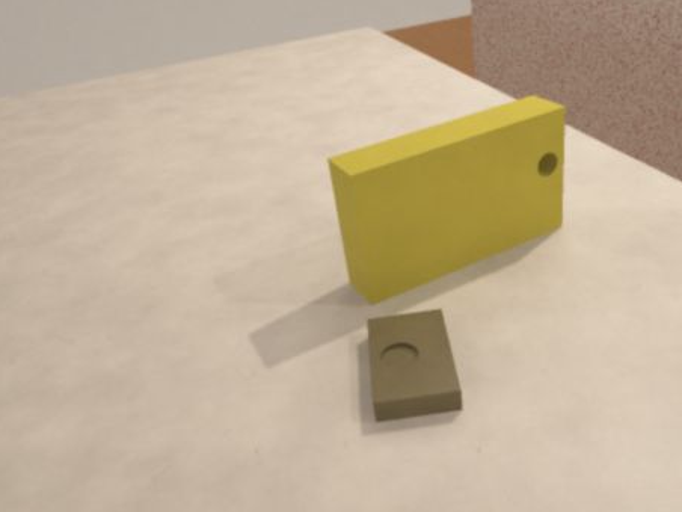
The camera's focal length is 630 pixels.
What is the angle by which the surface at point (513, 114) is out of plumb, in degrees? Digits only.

89

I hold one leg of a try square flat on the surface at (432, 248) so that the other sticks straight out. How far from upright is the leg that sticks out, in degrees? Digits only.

90

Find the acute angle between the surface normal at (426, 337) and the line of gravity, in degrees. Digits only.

0

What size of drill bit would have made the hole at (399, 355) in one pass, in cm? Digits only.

2.6

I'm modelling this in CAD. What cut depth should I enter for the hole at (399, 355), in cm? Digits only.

0.4

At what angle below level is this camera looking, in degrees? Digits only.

31

